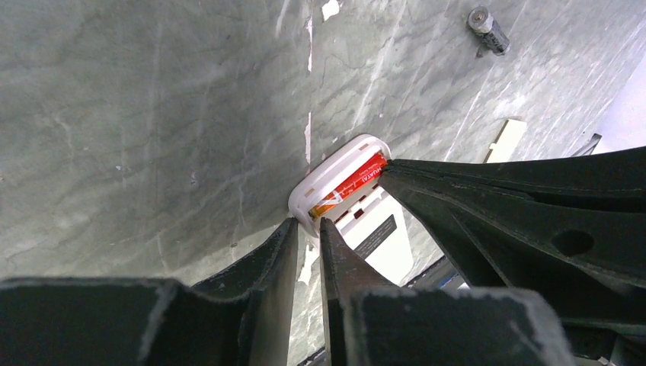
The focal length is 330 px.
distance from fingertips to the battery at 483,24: 5 inches.
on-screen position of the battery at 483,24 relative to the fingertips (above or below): Above.
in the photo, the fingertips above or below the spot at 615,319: Above.
